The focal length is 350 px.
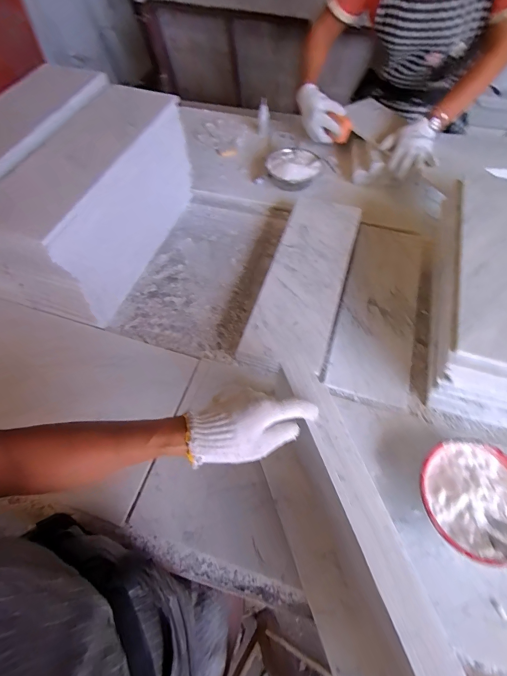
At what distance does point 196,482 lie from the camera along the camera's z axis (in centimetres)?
56.7

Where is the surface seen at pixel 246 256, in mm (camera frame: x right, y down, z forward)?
(-16, -196, 840)

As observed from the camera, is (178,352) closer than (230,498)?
No

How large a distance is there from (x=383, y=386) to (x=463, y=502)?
0.218 metres

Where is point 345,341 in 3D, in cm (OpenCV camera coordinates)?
(18.8, 0.8, 71.0)

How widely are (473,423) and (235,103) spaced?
2.349 meters

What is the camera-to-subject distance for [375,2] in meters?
0.954

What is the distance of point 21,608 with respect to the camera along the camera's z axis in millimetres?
225

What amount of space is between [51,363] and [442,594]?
29.69 inches

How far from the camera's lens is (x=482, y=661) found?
464mm

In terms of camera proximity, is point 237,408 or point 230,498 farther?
point 230,498

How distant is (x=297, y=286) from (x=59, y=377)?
0.498 m

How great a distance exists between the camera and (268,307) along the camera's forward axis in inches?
27.14

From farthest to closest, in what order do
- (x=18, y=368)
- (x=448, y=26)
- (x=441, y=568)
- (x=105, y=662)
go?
1. (x=448, y=26)
2. (x=18, y=368)
3. (x=441, y=568)
4. (x=105, y=662)

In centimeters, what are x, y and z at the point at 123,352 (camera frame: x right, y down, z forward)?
(-25.6, 2.9, 68.6)

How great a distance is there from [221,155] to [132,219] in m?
0.455

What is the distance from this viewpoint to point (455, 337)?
53.3 cm

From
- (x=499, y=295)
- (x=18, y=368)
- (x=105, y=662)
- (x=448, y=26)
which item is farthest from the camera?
(x=448, y=26)

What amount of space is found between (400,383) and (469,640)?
1.231 feet

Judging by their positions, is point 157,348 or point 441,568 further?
point 157,348

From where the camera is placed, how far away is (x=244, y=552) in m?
0.526

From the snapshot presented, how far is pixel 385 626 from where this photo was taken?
42.8 centimetres

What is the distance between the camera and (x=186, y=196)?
93.7 cm
